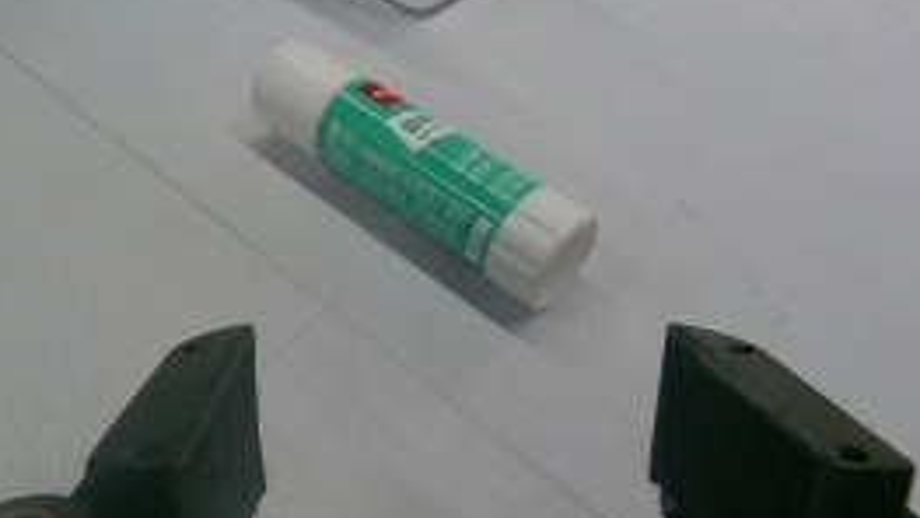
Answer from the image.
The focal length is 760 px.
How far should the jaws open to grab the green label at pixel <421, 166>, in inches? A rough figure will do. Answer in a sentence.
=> The real width of the green label at pixel <421, 166> is roughly 1 in.
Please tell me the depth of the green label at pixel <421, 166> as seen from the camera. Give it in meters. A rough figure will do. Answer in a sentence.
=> The camera sees the green label at pixel <421, 166> at a depth of 0.18 m.
